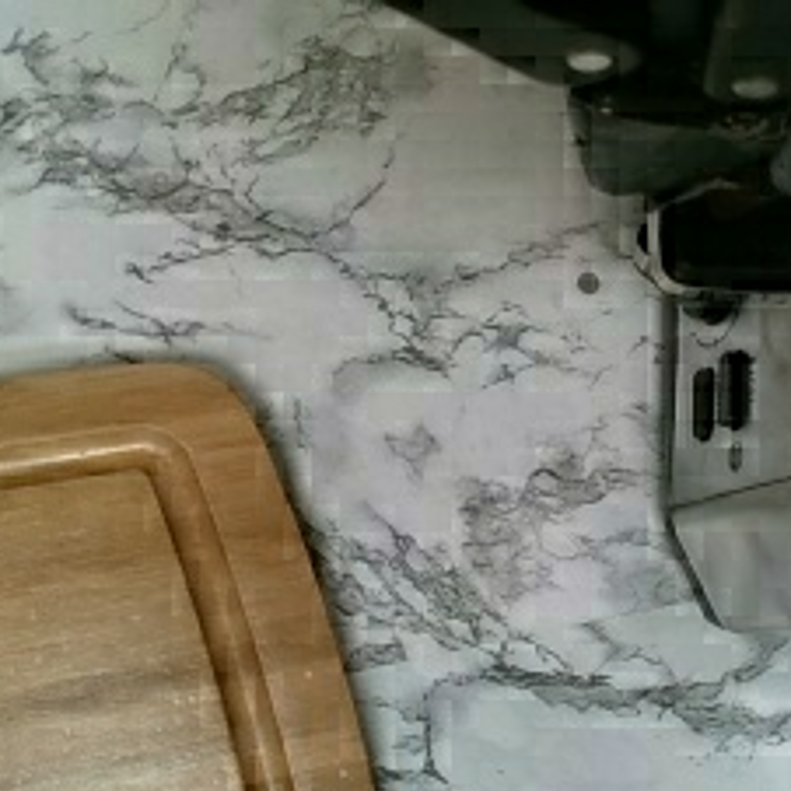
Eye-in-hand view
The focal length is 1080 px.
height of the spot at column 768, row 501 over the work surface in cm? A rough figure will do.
It's 7 cm up.
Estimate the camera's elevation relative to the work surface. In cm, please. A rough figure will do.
It's 26 cm up.
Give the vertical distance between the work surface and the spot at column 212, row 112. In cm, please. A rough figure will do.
Its height is 0 cm.
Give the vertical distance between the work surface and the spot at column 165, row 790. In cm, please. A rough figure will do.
Its height is 2 cm.
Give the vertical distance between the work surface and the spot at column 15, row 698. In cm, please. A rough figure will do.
Its height is 2 cm.
